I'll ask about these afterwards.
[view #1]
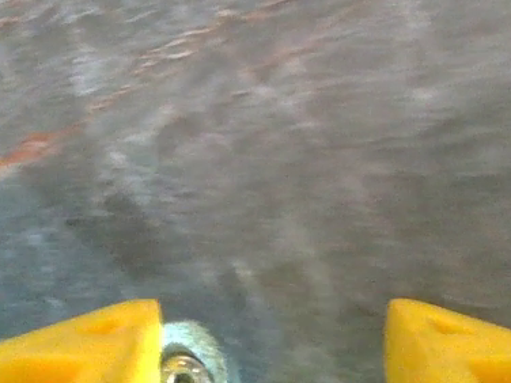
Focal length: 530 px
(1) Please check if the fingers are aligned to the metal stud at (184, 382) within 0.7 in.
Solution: No.
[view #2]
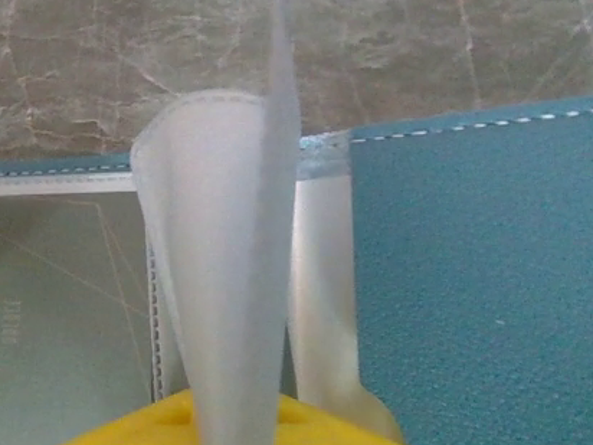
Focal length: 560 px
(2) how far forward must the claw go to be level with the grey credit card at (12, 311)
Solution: 1.1 in.
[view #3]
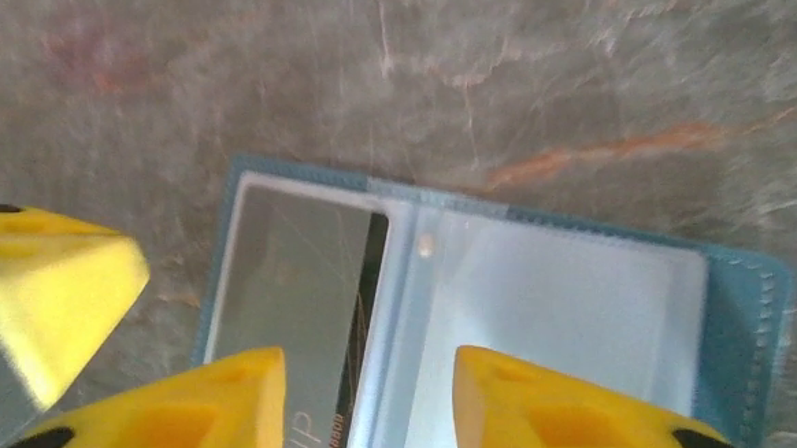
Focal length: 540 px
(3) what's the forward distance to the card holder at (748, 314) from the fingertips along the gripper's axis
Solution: 0.7 in.
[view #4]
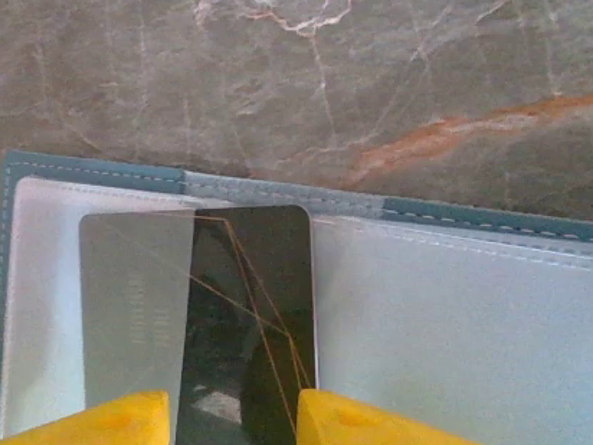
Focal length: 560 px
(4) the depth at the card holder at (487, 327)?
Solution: 3.5 in.
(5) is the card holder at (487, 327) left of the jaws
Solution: No.
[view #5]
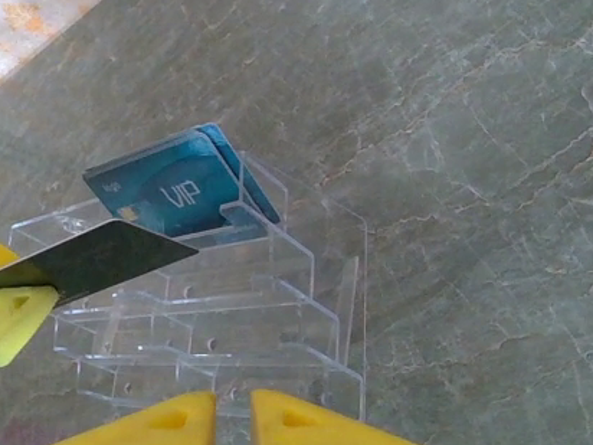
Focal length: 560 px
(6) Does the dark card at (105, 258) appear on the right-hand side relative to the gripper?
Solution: No.
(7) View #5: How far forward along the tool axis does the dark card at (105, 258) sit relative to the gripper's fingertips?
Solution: 4.5 in.
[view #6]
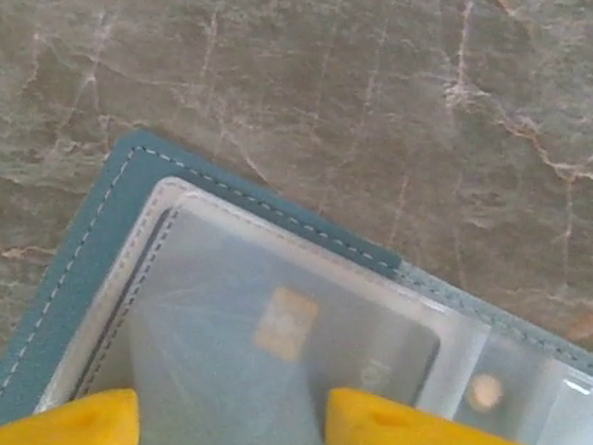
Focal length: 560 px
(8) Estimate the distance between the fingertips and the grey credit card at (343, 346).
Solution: 1.0 in.
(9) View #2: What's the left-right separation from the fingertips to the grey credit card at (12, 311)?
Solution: Left: 1.8 in.
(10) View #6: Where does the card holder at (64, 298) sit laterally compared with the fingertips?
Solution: Left: 1.3 in.
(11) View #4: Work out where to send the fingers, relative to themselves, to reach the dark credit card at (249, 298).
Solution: Right: 0.1 in; up: 0.4 in; forward: 0.7 in.
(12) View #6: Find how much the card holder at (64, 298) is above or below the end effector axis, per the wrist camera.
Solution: Up: 0.3 in.
